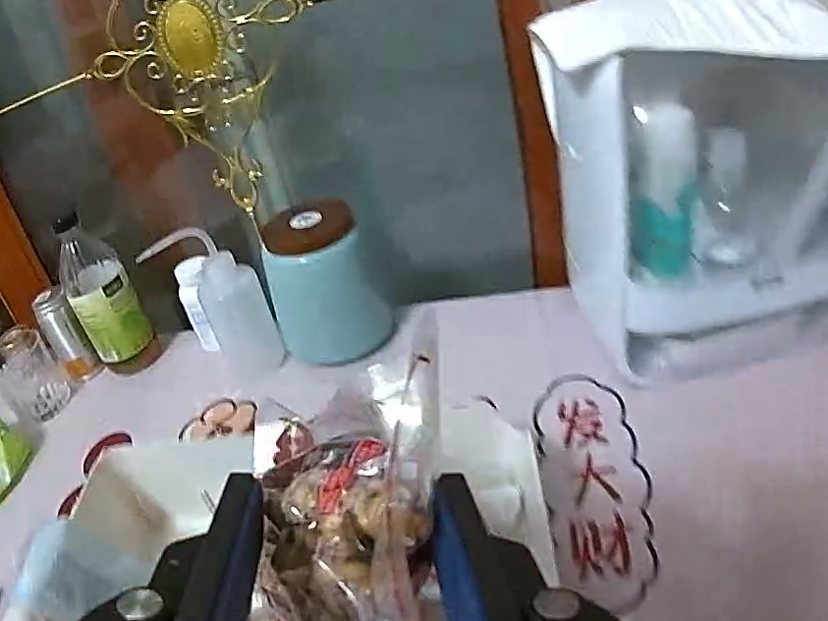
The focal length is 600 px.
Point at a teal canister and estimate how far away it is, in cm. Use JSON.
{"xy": [334, 314], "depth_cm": 55.4}
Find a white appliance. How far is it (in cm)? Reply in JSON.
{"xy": [711, 115], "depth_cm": 34.2}
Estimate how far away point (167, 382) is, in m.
0.633
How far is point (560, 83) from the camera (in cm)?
39.5
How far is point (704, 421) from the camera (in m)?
0.412
